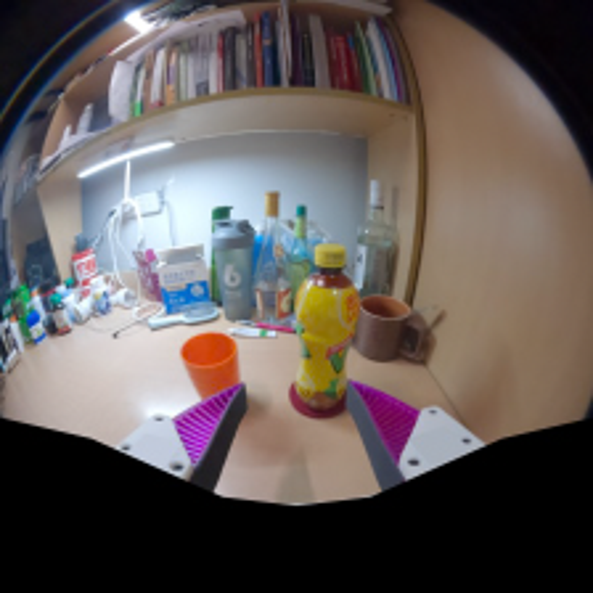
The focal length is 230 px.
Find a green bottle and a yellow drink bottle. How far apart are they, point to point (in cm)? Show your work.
Green bottle: pixel (221, 213), depth ~ 50.2 cm
Yellow drink bottle: pixel (326, 308), depth ~ 22.5 cm
Offset across the image ~ 29.5 cm
Depth offset = 50.2 - 22.5 = 27.7 cm
Distance = sqrt(offset across the image**2 + depth offset**2) = sqrt(29.5**2 + 27.7**2) = 40.5 cm
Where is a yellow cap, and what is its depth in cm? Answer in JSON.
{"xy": [326, 255], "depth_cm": 22.0}
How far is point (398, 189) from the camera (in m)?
0.403
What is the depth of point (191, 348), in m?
0.285
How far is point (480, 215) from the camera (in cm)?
22.3
